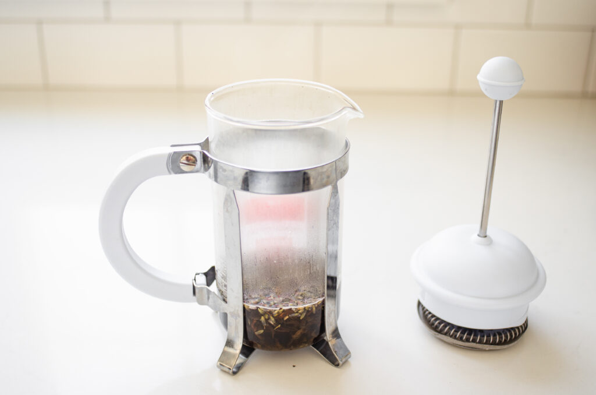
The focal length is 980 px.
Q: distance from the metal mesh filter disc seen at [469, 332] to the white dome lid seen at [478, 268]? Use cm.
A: Roughly 4.0 centimeters.
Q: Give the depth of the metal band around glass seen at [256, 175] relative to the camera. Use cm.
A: Roughly 50.6 centimeters.
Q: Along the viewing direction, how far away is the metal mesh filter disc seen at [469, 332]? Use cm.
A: Roughly 56.6 centimeters.
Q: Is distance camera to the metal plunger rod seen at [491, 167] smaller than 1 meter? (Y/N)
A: Y.
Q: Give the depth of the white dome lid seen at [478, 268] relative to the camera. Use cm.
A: Roughly 55.4 centimeters.
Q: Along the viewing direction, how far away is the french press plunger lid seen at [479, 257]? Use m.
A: Roughly 0.558 meters.
